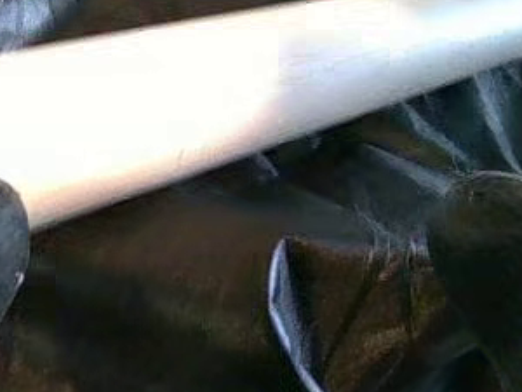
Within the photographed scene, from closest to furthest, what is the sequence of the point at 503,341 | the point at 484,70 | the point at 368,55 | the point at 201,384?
the point at 503,341, the point at 201,384, the point at 368,55, the point at 484,70

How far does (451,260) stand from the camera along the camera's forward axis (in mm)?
101

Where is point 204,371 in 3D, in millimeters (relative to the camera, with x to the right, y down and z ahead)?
(-11, 32, 132)

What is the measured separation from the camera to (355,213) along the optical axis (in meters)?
0.169

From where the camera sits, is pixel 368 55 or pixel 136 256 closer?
pixel 136 256

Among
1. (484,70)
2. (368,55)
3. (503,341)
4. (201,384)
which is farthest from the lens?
(484,70)

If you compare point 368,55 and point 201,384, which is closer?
point 201,384

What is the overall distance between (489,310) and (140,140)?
0.241ft

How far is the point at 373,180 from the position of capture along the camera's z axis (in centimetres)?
18.1

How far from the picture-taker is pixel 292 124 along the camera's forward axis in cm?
16.8

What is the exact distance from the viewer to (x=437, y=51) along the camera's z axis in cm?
19.6

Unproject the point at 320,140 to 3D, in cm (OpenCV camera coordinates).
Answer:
(1.5, -1.4, 18.8)

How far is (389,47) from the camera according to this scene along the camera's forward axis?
18.4 cm

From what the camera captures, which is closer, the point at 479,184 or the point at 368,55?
the point at 479,184

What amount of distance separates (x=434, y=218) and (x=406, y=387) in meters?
0.063

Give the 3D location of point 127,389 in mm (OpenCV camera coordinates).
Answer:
(-24, 34, 126)

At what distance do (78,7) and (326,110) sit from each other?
0.080 m

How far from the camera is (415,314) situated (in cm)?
16.0

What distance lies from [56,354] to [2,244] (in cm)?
4.1

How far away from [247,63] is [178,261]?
4.7cm

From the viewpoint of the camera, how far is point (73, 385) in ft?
0.401

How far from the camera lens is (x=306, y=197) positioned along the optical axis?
0.549 feet
